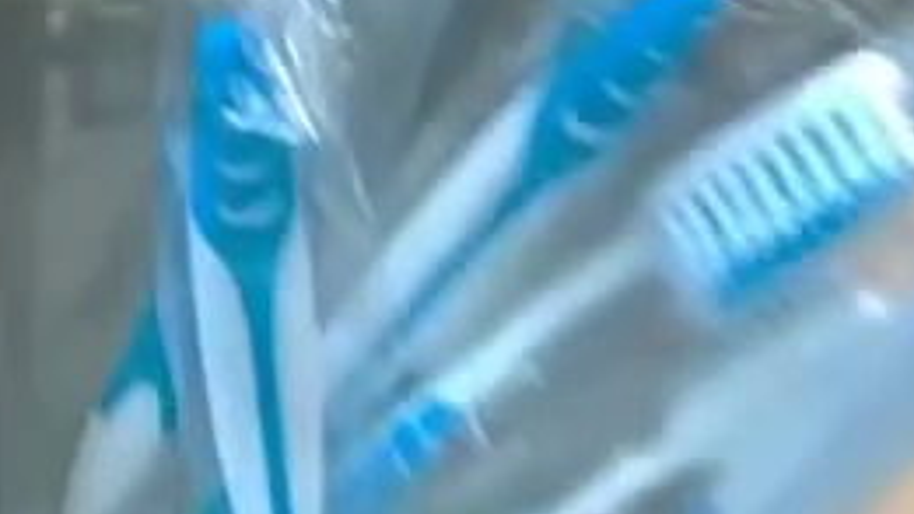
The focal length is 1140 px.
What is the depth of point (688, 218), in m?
0.122
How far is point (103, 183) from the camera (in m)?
0.203
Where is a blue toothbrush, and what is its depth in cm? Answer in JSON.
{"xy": [246, 257], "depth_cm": 13.0}
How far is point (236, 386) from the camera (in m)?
0.140
